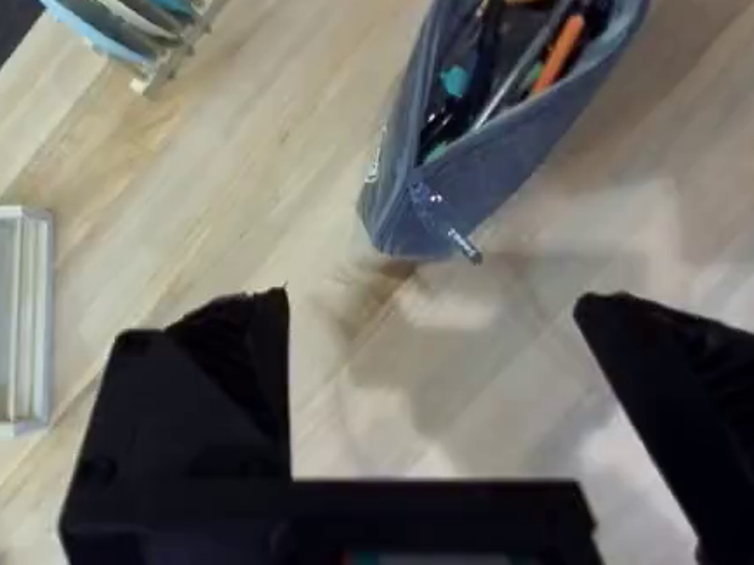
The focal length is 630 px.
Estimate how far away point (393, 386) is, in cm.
45.6
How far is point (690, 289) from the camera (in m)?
0.410
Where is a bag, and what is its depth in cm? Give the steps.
Location: (428, 200)
Edge pixels: (413, 49), (559, 137)
Span in the image = √((559 - 413)² + (137 - 49)²) = 170 px
Physical span ≈ 10.4 cm
Distance = focal length · physical span / span in the image = 630 · 10.4 / 170 = 38.5 cm
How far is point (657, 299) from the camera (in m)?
0.415
